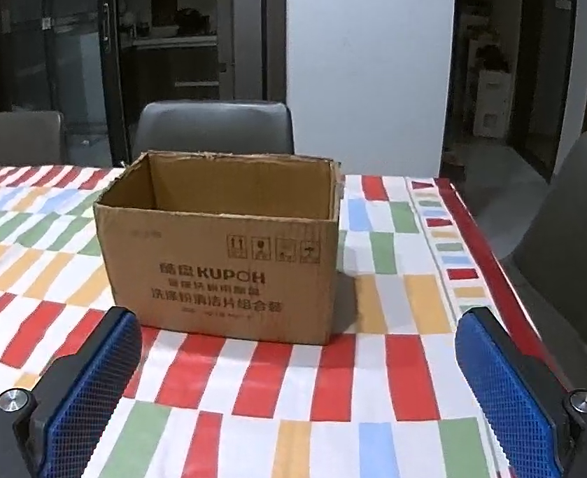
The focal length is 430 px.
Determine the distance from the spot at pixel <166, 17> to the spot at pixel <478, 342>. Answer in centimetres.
410.9 centimetres
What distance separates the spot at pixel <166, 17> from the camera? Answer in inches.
136.2 inches
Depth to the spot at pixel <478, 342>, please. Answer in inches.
4.0 inches
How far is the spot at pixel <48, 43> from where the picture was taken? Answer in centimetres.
158.9 centimetres
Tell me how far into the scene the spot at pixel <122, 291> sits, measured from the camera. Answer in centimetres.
43.2 centimetres
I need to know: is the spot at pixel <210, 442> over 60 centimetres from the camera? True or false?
False
